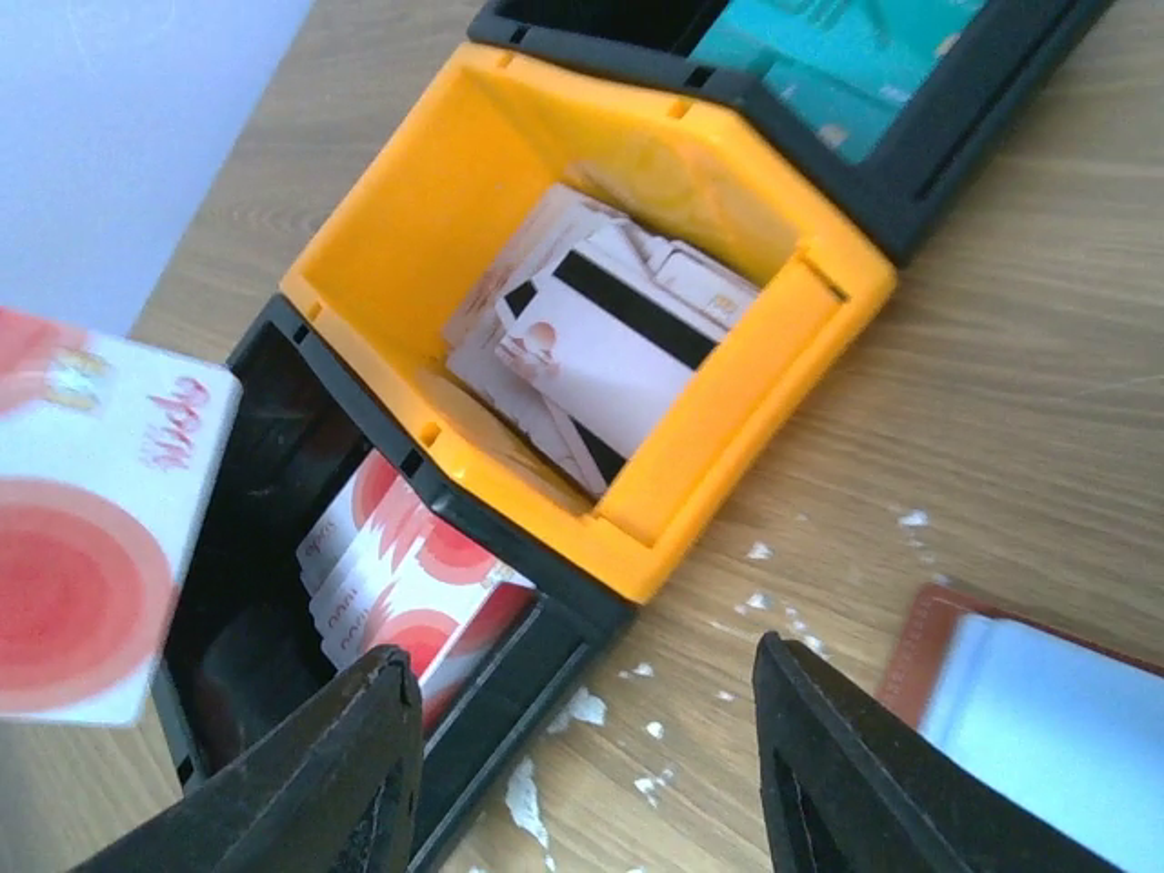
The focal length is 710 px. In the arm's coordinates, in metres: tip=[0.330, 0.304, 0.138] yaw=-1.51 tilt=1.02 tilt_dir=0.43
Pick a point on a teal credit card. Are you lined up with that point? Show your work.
Teal credit card: pixel (846, 62)
Spot straight below the gripper: (826, 736)
Gap right in the picture ≈ 0.049 m
Gap up in the picture ≈ 0.204 m
Picture right, in the arm's axes = (cos(yaw), sin(yaw)) = (cos(-1.51), sin(-1.51)) = (0.061, -0.998)
Picture up, in the arm's axes = (-sin(yaw), cos(yaw)) = (0.998, 0.061)
Move = gap right · picture right + gap up · picture up = 0.049 · (0.061, -0.998) + 0.204 · (0.998, 0.061) = (0.207, -0.036) m
Target = tip + move = (0.330, 0.304) + (0.207, -0.036) = (0.537, 0.268) m
Length of the move = √(0.207² + (-0.036)²) = 0.210 m
Lined up (within 0.02 m)? 0.210 ≥ 0.02, so no
